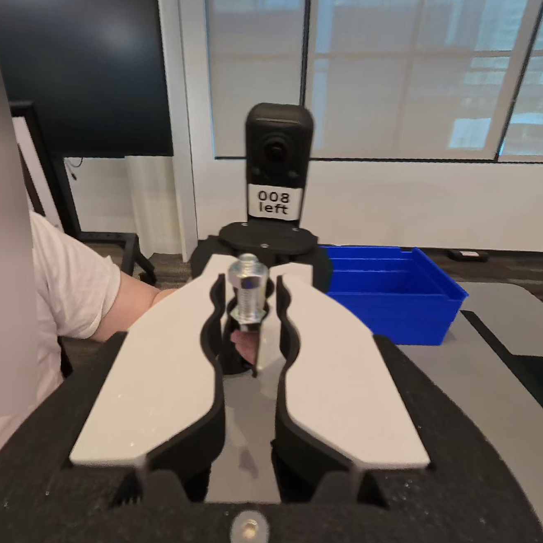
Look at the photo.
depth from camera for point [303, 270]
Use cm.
About 21.6 cm.
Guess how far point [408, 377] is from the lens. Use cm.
It's 8.0 cm away.
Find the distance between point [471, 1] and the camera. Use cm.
249.3 cm, roughly.
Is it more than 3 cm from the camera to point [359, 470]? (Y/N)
Y
